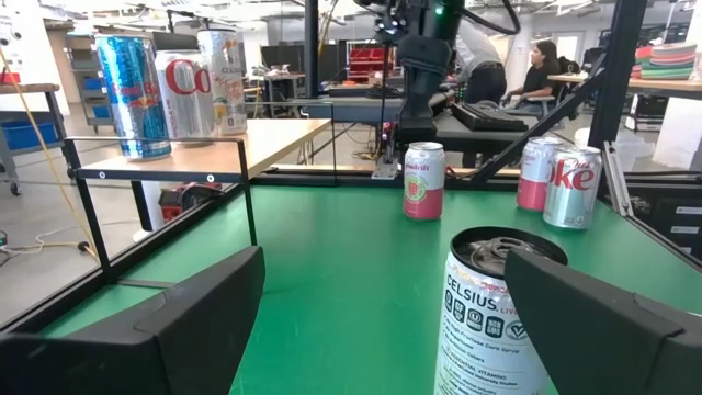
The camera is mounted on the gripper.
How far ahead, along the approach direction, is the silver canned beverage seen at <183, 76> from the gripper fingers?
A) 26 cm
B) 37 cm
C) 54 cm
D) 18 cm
B

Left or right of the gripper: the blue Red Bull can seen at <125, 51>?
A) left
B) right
A

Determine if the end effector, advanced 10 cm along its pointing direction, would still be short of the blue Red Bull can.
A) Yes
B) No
A

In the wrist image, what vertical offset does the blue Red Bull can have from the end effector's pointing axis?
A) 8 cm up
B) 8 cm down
A

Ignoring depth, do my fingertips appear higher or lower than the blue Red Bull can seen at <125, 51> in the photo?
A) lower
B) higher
A

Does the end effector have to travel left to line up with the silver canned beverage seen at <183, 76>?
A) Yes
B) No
A

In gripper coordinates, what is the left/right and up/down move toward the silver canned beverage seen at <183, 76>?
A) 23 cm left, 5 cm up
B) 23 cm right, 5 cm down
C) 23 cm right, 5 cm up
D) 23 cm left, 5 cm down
A

